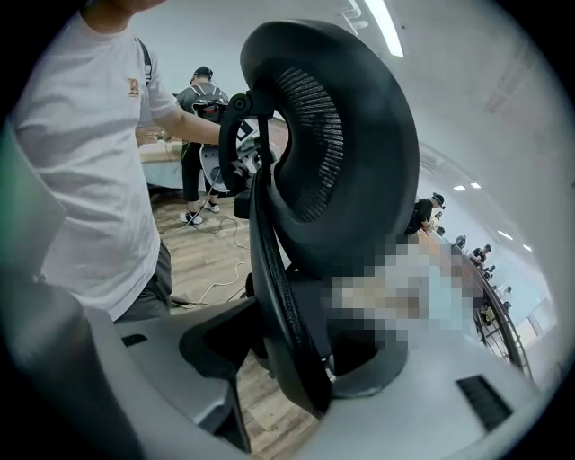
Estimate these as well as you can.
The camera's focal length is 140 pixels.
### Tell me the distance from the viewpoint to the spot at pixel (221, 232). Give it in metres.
1.7 m.

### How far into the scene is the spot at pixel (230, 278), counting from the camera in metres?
1.2 m.

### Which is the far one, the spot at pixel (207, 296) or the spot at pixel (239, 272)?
The spot at pixel (239, 272).

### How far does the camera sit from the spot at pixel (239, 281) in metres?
1.2 m.

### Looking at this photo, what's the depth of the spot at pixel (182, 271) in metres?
1.1 m.

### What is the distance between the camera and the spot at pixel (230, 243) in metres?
1.6 m.

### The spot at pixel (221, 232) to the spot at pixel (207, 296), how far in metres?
0.9 m.

